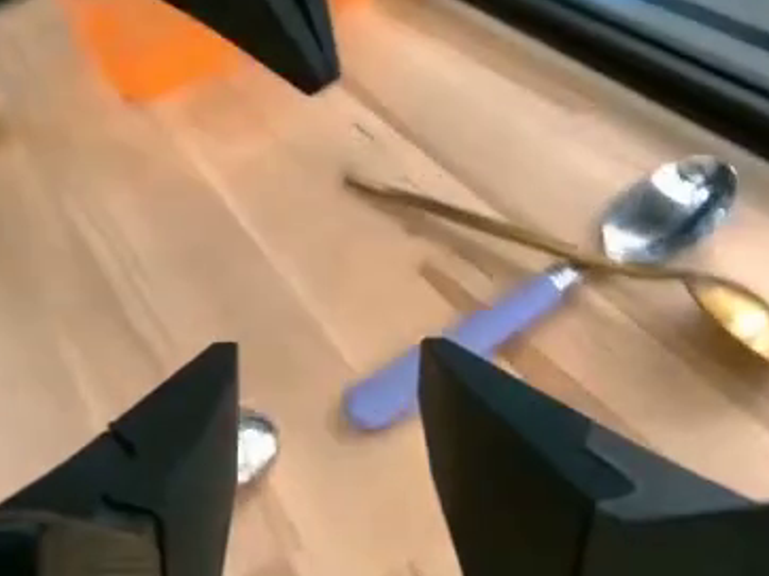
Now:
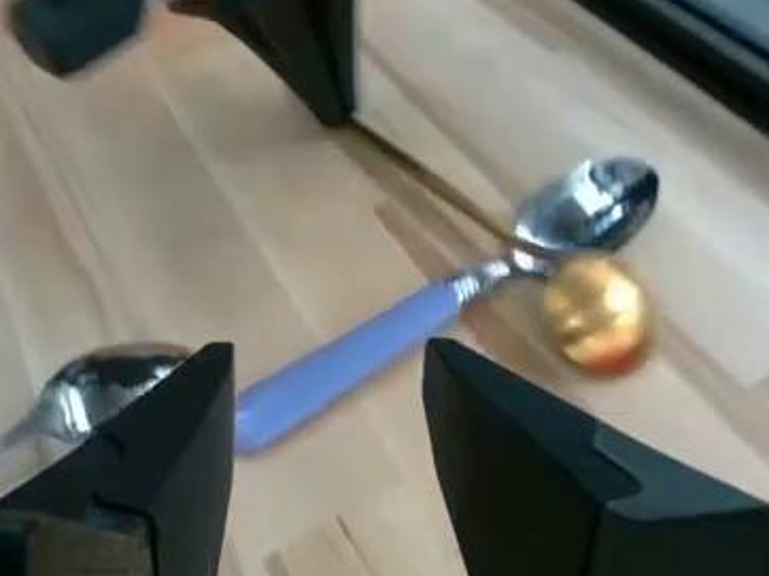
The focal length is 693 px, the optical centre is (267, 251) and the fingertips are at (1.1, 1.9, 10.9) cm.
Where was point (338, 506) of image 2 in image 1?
[410, 551]
